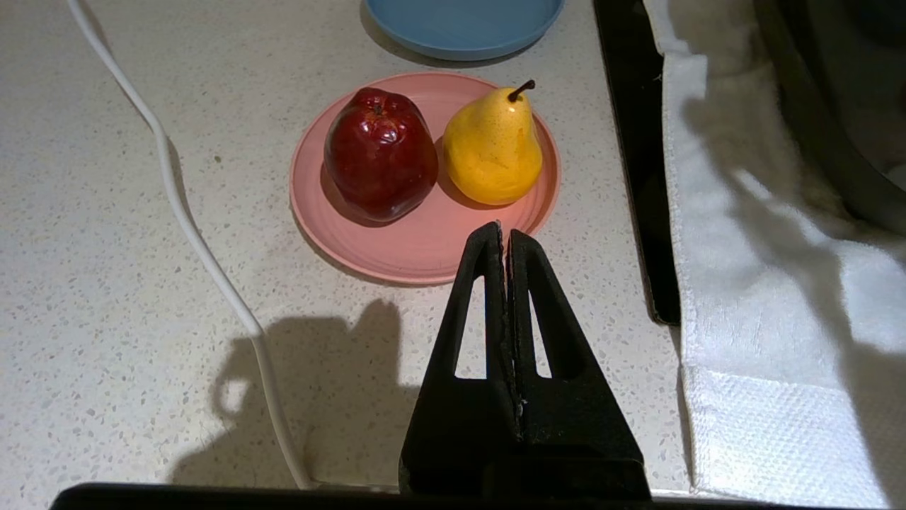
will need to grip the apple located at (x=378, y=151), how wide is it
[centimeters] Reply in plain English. A grasp on the apple located at (x=378, y=151) requires a jaw opening of about 7.1 cm.
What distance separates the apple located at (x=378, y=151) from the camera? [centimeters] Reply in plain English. The camera sees the apple located at (x=378, y=151) at a depth of 26.7 cm.
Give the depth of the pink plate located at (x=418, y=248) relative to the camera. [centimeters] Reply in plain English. Relative to the camera, the pink plate located at (x=418, y=248) sits at a depth of 31.6 cm.
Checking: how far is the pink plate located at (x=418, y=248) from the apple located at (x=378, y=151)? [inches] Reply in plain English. distance from the pink plate located at (x=418, y=248) to the apple located at (x=378, y=151) is roughly 3.0 in
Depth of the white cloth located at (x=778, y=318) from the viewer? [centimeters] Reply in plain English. The white cloth located at (x=778, y=318) appears at a camera distance of 29.4 cm.
